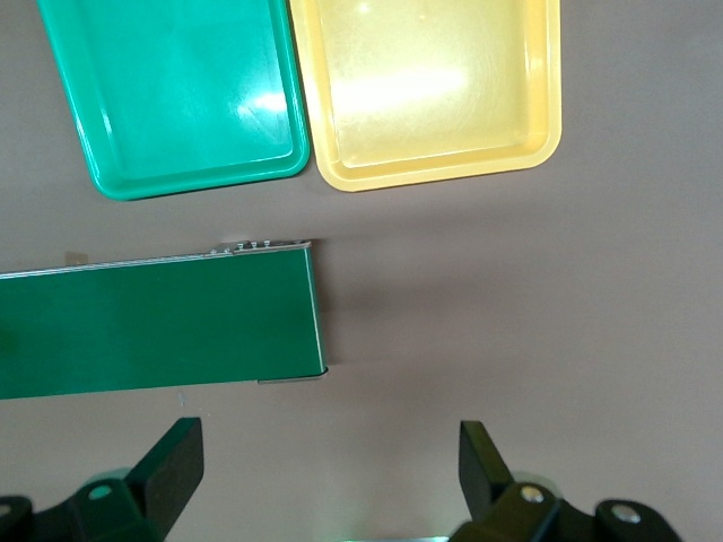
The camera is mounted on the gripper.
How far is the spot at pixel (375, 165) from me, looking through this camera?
It's about 502 millimeters away.
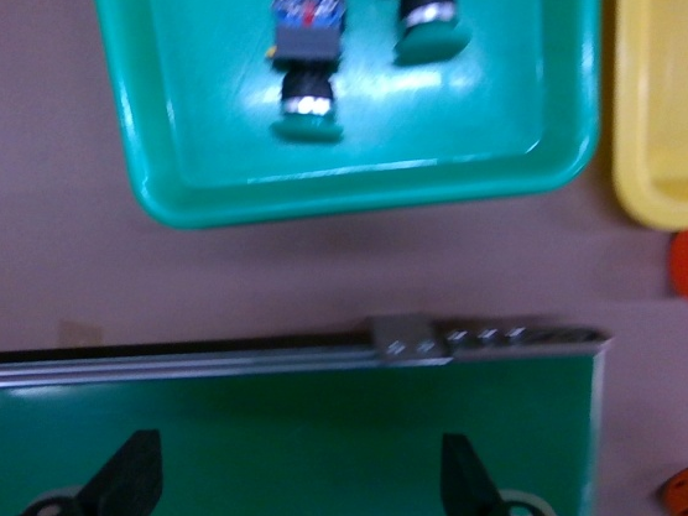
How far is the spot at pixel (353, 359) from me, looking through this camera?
It's about 241 millimeters away.
